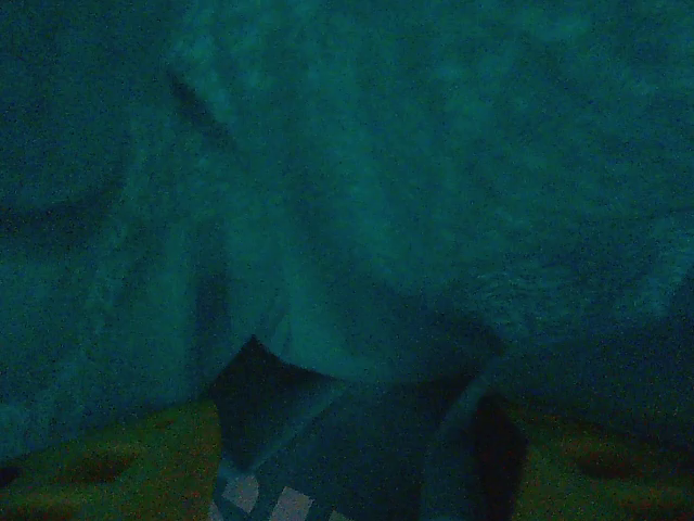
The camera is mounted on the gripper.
The point at (114, 459) is at a depth of 7.2 cm.
In camera coordinates, the point at (139, 448) has a depth of 7.1 cm.
From where the picture was taken, the point at (635, 492) is about 5.8 cm away.
The point at (473, 428) and the point at (114, 459) sit about 7.0 cm from each other.
